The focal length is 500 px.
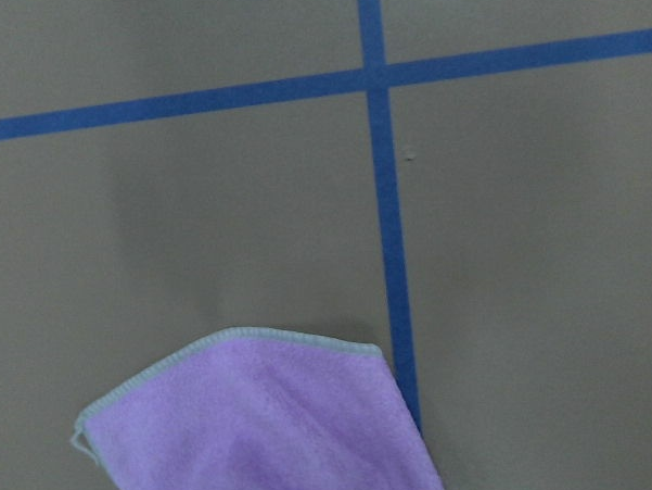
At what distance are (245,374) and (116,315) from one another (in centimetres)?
7.4

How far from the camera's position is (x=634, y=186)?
0.218 metres

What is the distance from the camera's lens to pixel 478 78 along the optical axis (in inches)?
8.66

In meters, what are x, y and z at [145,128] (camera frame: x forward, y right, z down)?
(0.238, -0.086, -0.055)

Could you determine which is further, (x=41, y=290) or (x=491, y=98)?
(x=41, y=290)

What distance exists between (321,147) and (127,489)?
194 millimetres

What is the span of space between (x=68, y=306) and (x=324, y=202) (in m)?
0.140

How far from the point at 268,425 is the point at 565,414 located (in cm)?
13.6

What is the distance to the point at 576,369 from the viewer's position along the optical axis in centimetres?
22.9

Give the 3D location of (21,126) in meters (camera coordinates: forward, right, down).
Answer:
(0.244, -0.149, -0.058)

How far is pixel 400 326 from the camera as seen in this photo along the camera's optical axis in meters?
0.235

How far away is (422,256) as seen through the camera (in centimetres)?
23.1

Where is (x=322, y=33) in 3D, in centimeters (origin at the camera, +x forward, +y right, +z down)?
(22.5, -0.1, -9.5)

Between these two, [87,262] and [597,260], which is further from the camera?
[87,262]

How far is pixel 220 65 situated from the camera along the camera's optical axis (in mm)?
231

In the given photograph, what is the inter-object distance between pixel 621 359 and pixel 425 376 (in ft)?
0.286

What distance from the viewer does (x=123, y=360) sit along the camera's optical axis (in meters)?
0.252

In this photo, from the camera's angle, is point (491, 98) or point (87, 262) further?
point (87, 262)

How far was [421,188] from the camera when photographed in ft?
0.747

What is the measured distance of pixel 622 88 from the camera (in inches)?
8.43

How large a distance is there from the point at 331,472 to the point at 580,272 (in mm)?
141
